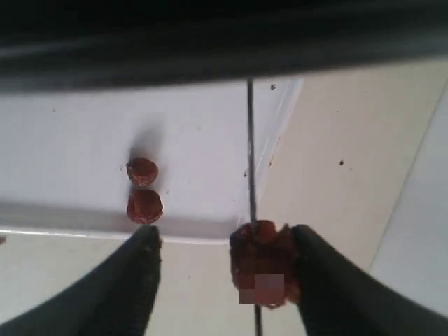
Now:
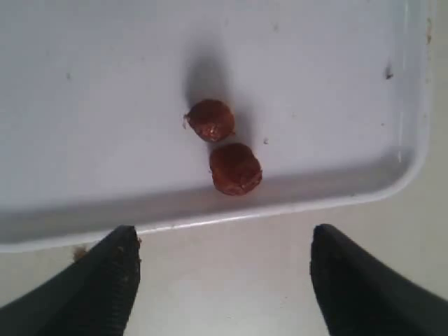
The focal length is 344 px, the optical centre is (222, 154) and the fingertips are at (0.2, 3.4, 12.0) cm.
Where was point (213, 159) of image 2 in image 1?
[134, 196]
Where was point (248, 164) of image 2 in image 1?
[156, 206]
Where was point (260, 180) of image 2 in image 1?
[158, 218]
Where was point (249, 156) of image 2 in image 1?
[157, 201]
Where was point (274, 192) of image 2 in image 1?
[165, 227]
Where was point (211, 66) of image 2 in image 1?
[151, 138]
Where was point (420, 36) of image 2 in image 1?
[266, 160]
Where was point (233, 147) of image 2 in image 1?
[150, 192]
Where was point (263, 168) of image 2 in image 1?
[163, 210]
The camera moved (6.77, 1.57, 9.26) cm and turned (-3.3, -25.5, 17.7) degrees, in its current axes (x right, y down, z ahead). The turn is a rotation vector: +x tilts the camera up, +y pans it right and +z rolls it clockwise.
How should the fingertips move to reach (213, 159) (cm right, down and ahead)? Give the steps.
Match in image 1: (134, 196)
Lens distortion: small
With the camera's turn undone = (134, 196) rotated by (3.3, 25.5, -17.7) degrees = (301, 177)
Shift in x = 301 - 213 = 88 px
Pixels from centre = 301 - 222 = 79 px
Depth = (focal length · move right - pixels from centre · move ahead) / shift = (344 · 6.77 - 79 · 9.26) / 88 = (2328.88 - 731.54) / 88 = 1597.34 / 88 = 18.2 cm
Right of the camera = (x - centre x) · depth / focal length = (213 - 222) · 18.2 / 344 = -0.5 cm
Down from the camera = (y - centre y) · depth / focal length = (159 - 154) · 18.2 / 344 = 0.3 cm
Offset = (right, down, depth) - fingertips = (-0.5, 0.3, 18.2) - (0.2, 3.4, 12.0) = (-0.7, -3.1, 6.2) cm
If I closed now, would that point be between the fingertips? no
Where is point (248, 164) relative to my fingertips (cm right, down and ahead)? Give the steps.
Match in image 1: (156, 206)
Lens distortion: small
With the camera's turn undone = (156, 206) rotated by (3.3, 25.5, -17.7) degrees = (326, 181)
Shift in x = 326 - 248 = 78 px
Pixels from centre = 326 - 222 = 104 px
Depth = (focal length · move right - pixels from centre · move ahead) / shift = (344 · 6.77 - 104 · 9.26) / 78 = (2328.88 - 963.04) / 78 = 1365.84 / 78 = 17.5 cm
Right of the camera = (x - centre x) · depth / focal length = (248 - 222) · 17.5 / 344 = 1.3 cm
Down from the camera = (y - centre y) · depth / focal length = (164 - 154) · 17.5 / 344 = 0.5 cm
Offset = (right, down, depth) - fingertips = (1.3, 0.5, 17.5) - (0.2, 3.4, 12.0) = (1.1, -2.9, 5.5) cm
If I closed now, would that point be between the fingertips? no
